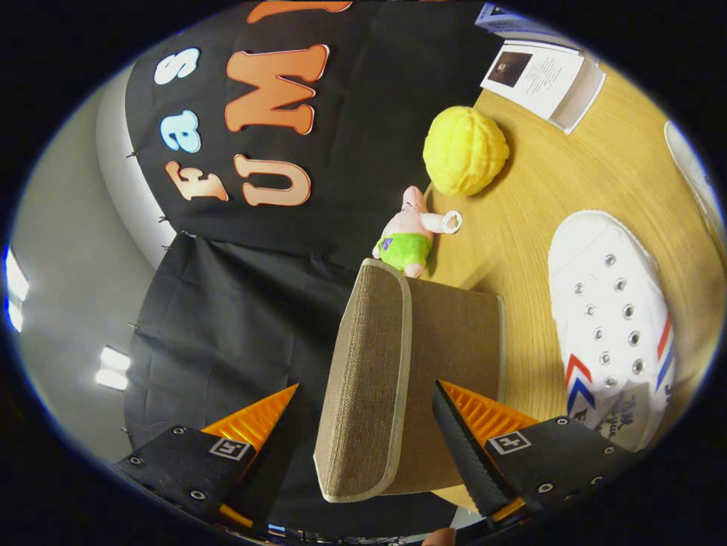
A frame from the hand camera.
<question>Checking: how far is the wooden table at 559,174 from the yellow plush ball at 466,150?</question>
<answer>12.9 cm</answer>
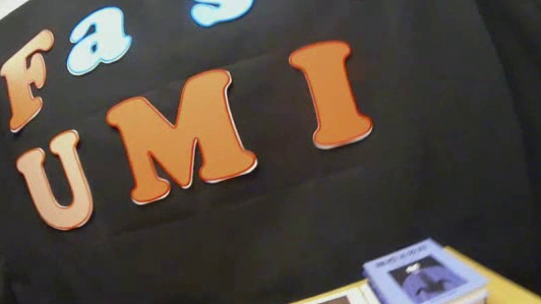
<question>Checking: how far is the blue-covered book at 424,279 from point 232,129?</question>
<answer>60.2 cm</answer>
